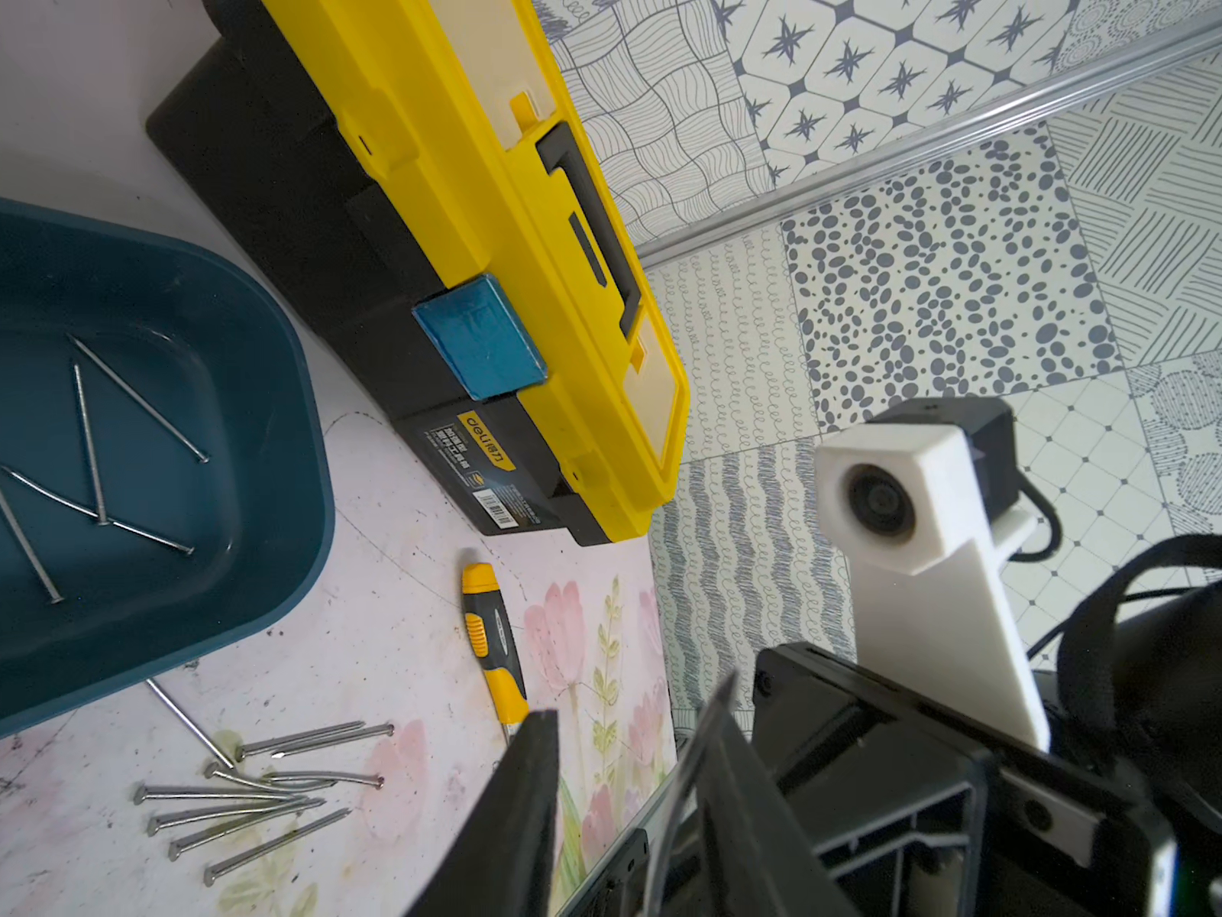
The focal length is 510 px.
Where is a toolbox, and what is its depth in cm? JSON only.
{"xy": [374, 135], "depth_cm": 23.5}
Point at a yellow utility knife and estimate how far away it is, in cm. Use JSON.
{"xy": [486, 619], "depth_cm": 41.3}
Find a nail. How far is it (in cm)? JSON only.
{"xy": [252, 854], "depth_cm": 26.2}
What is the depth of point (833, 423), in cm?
73.7
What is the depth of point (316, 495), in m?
0.26
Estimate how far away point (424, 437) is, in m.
0.38
